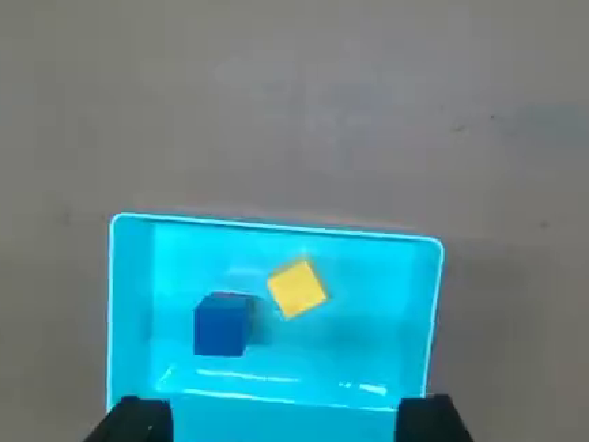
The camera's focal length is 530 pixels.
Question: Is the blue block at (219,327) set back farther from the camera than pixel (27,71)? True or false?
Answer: False.

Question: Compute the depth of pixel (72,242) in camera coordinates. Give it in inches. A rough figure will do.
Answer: Roughly 24 inches.

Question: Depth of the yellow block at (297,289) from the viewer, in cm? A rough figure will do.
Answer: Roughly 56 centimeters.

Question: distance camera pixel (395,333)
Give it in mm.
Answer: Roughly 604 millimeters.

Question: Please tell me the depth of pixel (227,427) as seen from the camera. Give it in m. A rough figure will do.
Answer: Roughly 0.58 meters.

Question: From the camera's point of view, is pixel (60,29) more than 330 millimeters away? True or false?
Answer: True.

